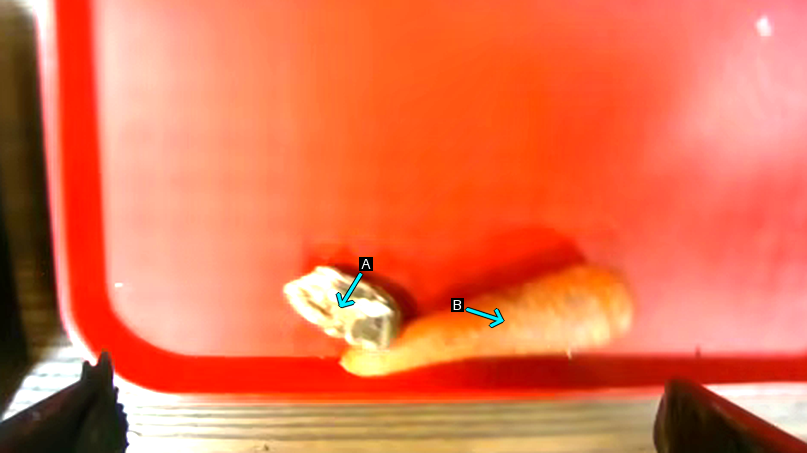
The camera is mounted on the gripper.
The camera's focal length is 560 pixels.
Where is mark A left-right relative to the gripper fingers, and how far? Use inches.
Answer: left: 0.8 inches
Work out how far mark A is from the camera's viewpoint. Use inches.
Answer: 9.3 inches
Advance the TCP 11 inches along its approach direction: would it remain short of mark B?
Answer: nope
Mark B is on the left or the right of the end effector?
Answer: right
